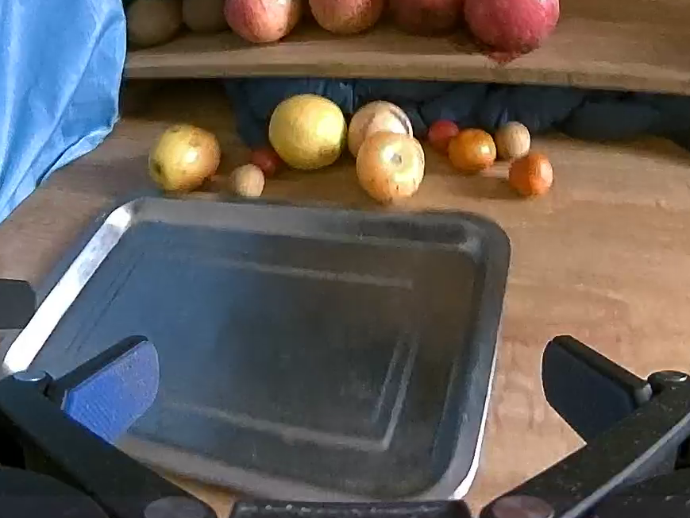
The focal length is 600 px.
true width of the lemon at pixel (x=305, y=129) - 5.9 cm
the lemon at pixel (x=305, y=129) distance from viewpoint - 42.8 cm
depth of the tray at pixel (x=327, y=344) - 32.1 cm
